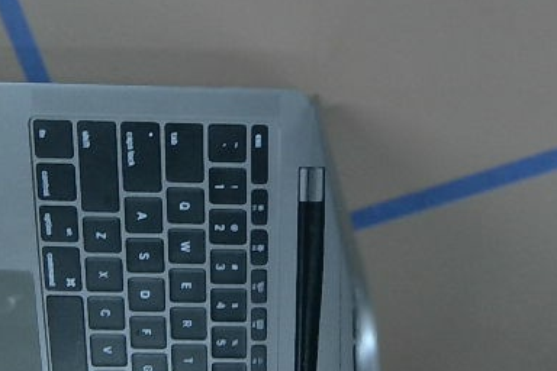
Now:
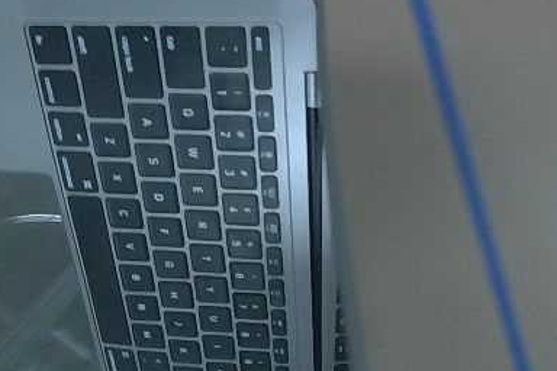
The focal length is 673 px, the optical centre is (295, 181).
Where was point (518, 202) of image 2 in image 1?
out of view
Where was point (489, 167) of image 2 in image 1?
out of view
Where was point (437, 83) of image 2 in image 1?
out of view
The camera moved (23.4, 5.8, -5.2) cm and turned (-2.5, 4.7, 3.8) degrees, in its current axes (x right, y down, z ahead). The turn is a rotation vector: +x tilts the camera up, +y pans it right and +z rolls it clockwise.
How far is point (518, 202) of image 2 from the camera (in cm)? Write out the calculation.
Match in image 1: out of view, so can't triangulate
Depth ≈ 42.5 cm
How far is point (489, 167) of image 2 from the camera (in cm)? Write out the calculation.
Match in image 1: out of view, so can't triangulate
Depth ≈ 41.7 cm
